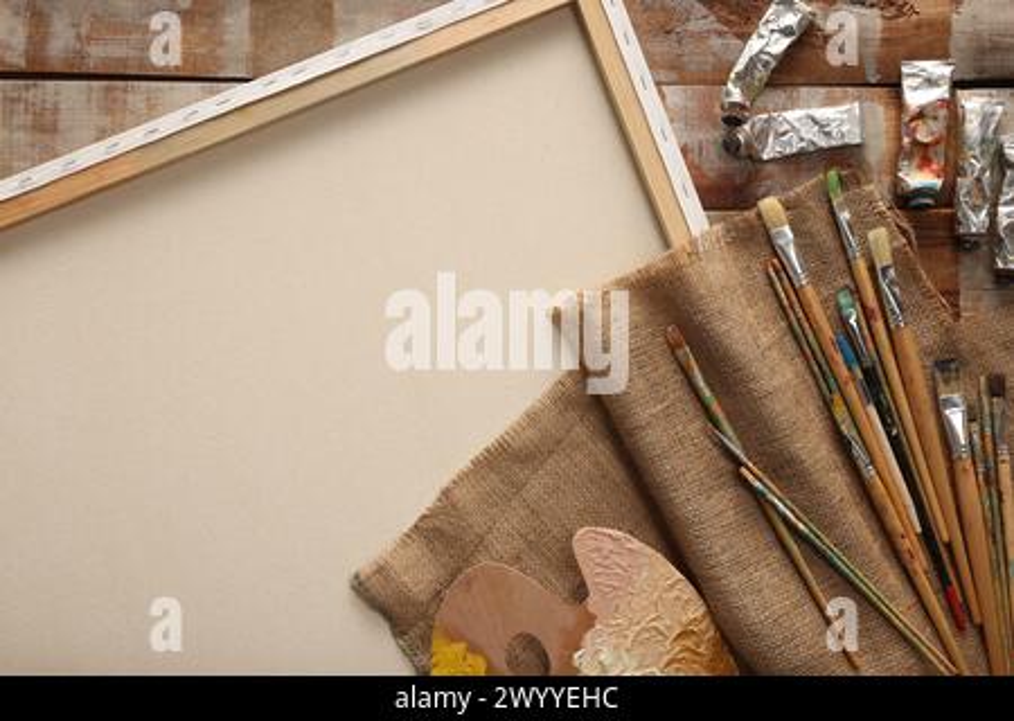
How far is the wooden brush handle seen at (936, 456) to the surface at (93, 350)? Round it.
56 cm
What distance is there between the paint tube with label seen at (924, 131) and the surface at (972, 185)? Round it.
5 cm
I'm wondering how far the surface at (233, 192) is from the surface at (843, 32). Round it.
43 cm
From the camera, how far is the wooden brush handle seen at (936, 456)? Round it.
116 cm
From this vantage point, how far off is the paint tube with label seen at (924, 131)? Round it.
120 cm
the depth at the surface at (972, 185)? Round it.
119 cm
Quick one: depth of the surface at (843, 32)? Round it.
122 cm
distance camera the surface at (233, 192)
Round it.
116 cm
